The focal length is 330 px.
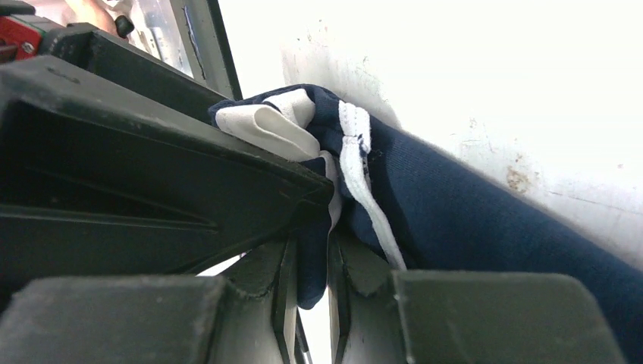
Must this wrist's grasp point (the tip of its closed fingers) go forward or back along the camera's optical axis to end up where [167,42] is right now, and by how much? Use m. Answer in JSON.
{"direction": "forward", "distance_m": 0.305}

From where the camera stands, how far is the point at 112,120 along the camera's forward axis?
6.3cm

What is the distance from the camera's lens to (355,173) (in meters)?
0.091

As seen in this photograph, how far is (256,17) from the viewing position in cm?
16.1

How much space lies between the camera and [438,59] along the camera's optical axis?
76 millimetres

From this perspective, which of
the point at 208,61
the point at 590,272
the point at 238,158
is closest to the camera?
the point at 590,272

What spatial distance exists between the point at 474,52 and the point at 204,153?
63mm

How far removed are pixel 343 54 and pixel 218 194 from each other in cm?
6.1

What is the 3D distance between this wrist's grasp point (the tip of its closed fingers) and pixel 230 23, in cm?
13.2

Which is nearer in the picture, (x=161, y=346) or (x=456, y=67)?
(x=161, y=346)

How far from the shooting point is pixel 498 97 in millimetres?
66

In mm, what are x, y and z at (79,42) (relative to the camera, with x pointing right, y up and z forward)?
(-80, 46, 108)

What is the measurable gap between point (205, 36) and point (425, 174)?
242 mm

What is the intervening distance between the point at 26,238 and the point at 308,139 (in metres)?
0.073

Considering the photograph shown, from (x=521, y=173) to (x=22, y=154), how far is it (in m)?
0.098

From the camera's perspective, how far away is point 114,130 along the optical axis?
0.065 m

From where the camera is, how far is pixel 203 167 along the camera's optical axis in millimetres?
79

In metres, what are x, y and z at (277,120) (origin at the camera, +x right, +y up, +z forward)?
(-0.012, 0.018, 0.097)

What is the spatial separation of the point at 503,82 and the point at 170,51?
49.3 cm

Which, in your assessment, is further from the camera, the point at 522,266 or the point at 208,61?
the point at 208,61

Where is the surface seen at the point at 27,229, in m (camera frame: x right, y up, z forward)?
(-0.063, -0.010, 0.070)

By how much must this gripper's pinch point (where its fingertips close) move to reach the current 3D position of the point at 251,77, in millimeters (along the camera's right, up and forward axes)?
(-37, 80, 47)

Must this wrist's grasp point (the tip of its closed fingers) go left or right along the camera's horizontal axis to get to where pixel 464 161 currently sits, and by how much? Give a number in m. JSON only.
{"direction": "right", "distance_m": 0.038}

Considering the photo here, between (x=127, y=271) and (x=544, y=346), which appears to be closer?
(x=544, y=346)

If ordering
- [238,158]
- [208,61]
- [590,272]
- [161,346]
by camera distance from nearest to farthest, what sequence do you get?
1. [161,346]
2. [590,272]
3. [238,158]
4. [208,61]

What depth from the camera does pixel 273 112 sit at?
9.5 cm

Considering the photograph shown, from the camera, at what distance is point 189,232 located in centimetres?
8.6
